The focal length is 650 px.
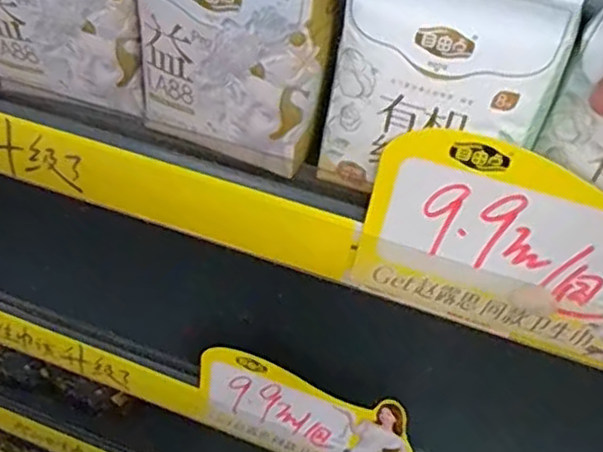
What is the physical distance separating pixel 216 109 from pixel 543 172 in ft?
0.51

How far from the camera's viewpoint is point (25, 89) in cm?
36.3

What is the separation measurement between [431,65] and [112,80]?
0.554ft

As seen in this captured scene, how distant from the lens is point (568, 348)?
33.5 cm

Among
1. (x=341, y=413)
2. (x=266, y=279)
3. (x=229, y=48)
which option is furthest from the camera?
(x=266, y=279)

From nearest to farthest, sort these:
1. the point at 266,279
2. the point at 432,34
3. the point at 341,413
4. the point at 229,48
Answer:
the point at 432,34 < the point at 229,48 < the point at 341,413 < the point at 266,279

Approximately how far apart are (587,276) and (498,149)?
0.08 meters

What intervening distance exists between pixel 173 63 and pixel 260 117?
0.167 ft

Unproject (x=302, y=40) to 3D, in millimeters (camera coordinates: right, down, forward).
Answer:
(0, -82, 294)

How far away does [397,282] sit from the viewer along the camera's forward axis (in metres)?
0.35

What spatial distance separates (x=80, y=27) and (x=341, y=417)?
332 mm

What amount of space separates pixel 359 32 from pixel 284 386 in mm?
298

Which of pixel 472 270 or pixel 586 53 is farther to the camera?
pixel 472 270

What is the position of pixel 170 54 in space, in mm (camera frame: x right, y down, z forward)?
(-64, -84, 321)

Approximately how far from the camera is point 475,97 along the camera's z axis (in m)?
0.28

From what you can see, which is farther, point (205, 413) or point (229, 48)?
point (205, 413)

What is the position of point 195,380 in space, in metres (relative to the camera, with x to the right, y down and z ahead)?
(-0.088, 0.128, 0.530)

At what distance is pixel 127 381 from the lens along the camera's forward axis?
0.55m

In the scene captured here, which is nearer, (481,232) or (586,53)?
(586,53)

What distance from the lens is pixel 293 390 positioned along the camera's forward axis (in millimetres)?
500

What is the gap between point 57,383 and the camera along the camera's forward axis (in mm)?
706

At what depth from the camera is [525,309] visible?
331 millimetres

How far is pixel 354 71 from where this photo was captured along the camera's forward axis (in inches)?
11.77
